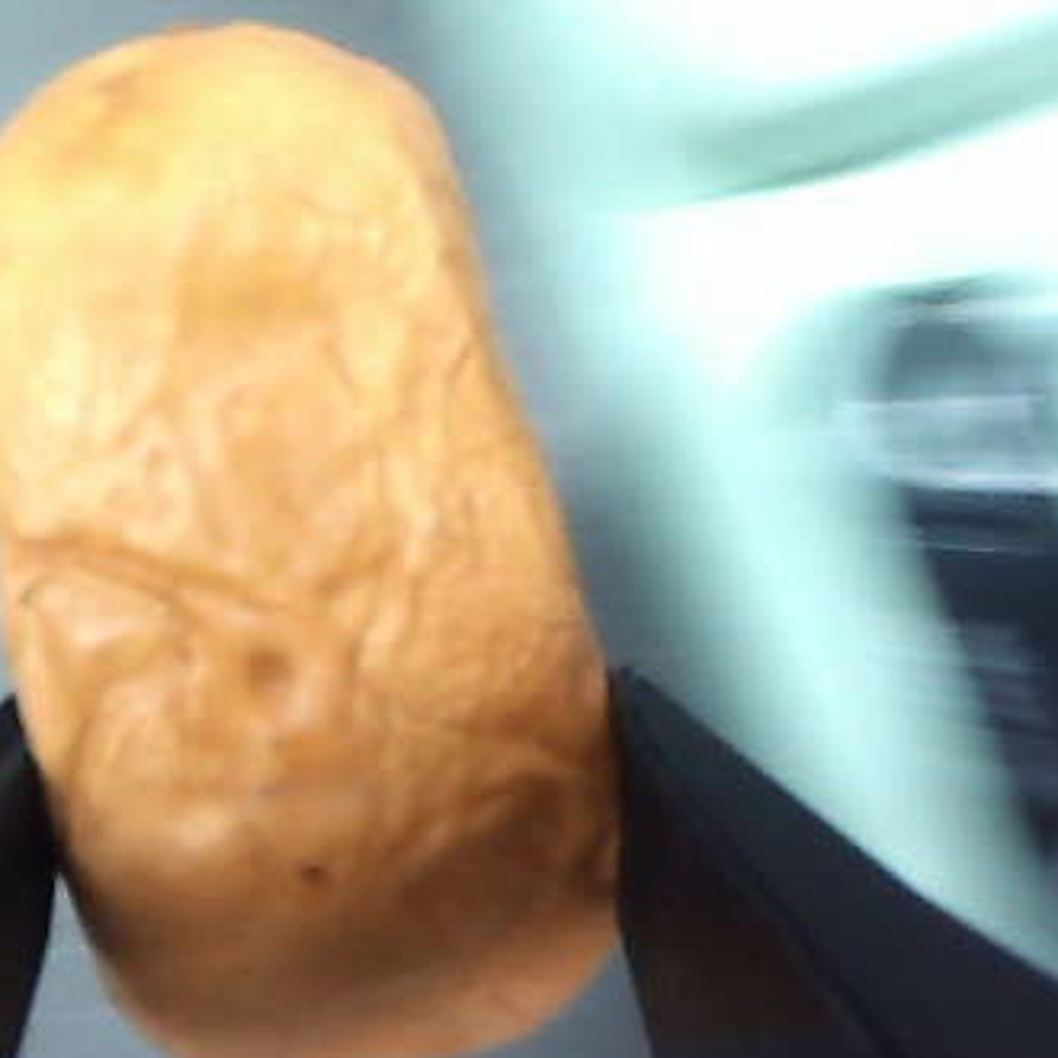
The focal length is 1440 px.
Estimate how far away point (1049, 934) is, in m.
0.222
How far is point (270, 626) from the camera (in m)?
0.105
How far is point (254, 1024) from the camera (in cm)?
10.8
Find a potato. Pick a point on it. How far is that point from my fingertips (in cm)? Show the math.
Where the fingertips would meet: pixel (338, 726), depth ≈ 12.3 cm
Potato: pixel (296, 639), depth ≈ 10.5 cm
Forward = object depth - fingertip depth = 10.5 - 12.3 = -1.8 cm
Right of the fingertips ≈ -0.3 cm
Down from the fingertips ≈ -1.1 cm
Total distance = √(forward² + right² + down²) = √((-1.8)² + (-0.3)² + (-1.1)²) = 2.1 cm
